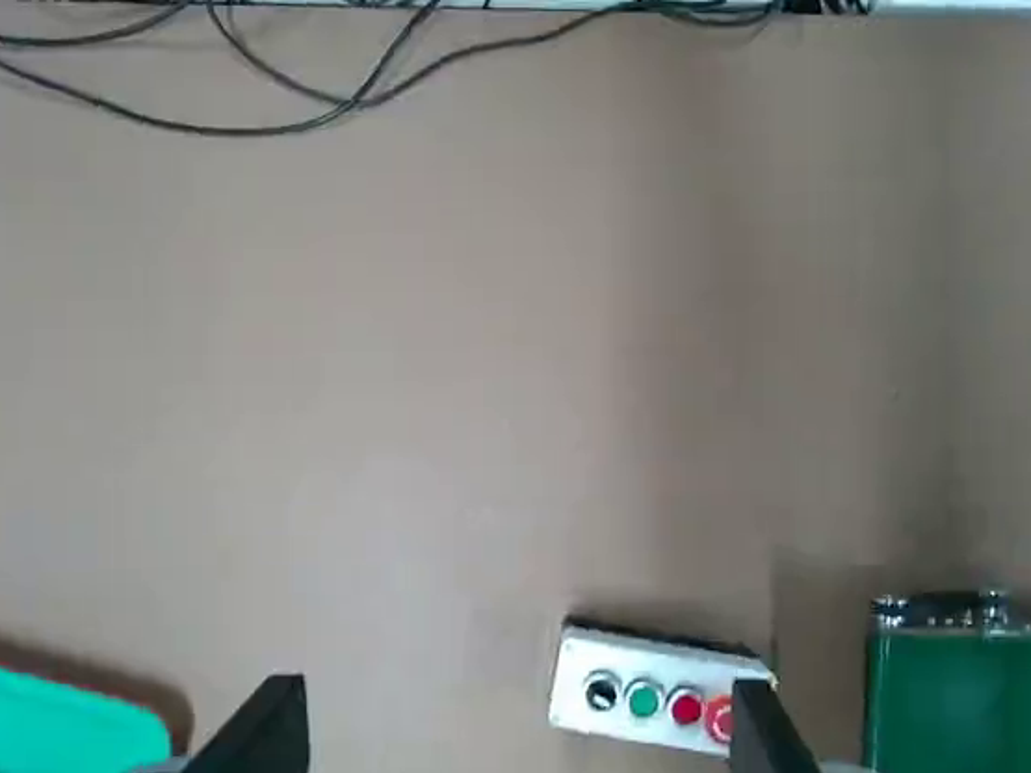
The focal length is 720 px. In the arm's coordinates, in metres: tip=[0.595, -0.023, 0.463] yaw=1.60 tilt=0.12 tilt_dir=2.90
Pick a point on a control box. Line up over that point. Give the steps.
Control box: pixel (658, 695)
Going straight down, the gripper lands at: (544, 510)
Gap right in the picture: about 0.087 m
Gap up in the picture: about -0.137 m
Picture right, in the arm's axes = (cos(yaw), sin(yaw)) = (cos(1.60), sin(1.60)) = (-0.029, 1.000)
Picture up, in the arm's axes = (-sin(yaw), cos(yaw)) = (-1.000, -0.029)
Move = gap right * picture right + gap up * picture up = 0.087 * (-0.029, 1.000) + (-0.137) * (-1.000, -0.029) = (0.134, 0.091) m
New position = tip + move = (0.595, -0.023) + (0.134, 0.091) = (0.729, 0.068) m
Distance to move = sqrt(0.134^2 + 0.091^2) = 0.162 m
Lined up before moving (within 0.02 m)? 0.162 >= 0.02, so no
